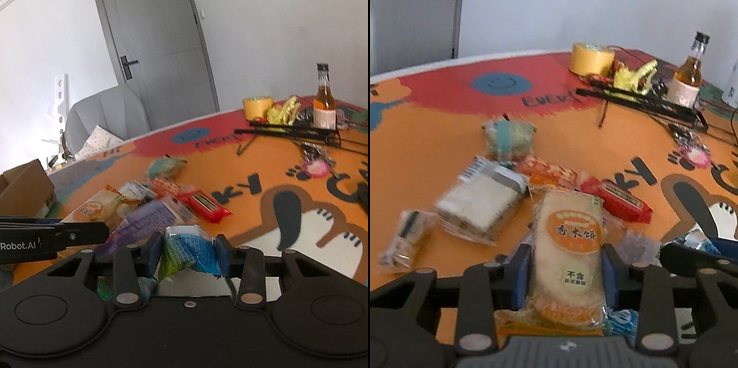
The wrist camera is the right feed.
Depth of the white wafer pack at pixel (478, 200) from the viewer? [centimetres] Just the number.
23.6
Ignore everything else; how wide is the red bar at pixel (618, 200)? [centimetres] Just the number.
2.4
Which is closest to the camera between the small amber bottle at pixel (689, 73) and the orange table at pixel (411, 165)?
orange table
How far apart are the white wafer pack at pixel (478, 200) and the rice cracker packet at pixel (568, 237) in real space, point to point? [centimetres] Just the number.
11.6
